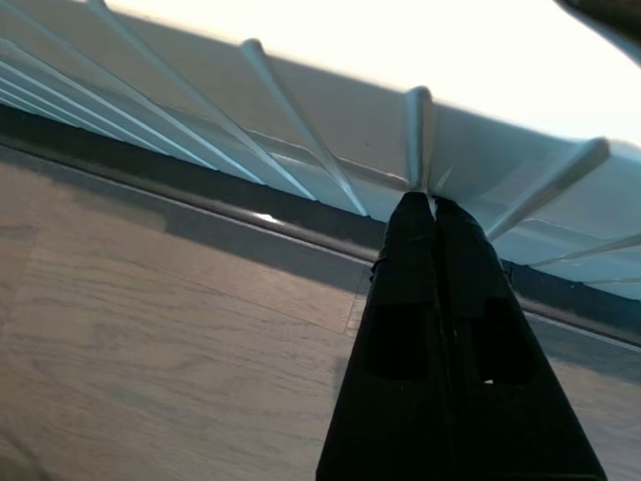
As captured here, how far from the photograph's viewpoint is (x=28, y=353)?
53.1 centimetres

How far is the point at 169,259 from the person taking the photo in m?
0.51

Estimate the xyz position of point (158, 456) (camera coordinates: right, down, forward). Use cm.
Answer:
(-14.5, 19.5, 50.2)

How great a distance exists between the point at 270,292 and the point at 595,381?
0.30 meters

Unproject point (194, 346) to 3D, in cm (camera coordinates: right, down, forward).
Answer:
(-11.3, 9.7, 50.4)

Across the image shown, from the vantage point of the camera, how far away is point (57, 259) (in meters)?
0.53

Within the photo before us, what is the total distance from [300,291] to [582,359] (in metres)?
0.26

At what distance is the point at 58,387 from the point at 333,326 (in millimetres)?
262

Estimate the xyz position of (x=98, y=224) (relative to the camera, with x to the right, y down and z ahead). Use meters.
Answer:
(-0.206, -0.015, 0.529)

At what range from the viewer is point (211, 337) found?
50.2 cm

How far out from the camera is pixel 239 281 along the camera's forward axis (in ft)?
1.65

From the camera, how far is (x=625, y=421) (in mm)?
434

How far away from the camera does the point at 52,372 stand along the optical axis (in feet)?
1.72

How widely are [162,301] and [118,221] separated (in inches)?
3.42

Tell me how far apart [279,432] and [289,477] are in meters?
0.04

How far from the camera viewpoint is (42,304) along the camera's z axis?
1.747 feet

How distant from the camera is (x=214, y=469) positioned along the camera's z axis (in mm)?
492

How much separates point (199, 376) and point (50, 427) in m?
0.15
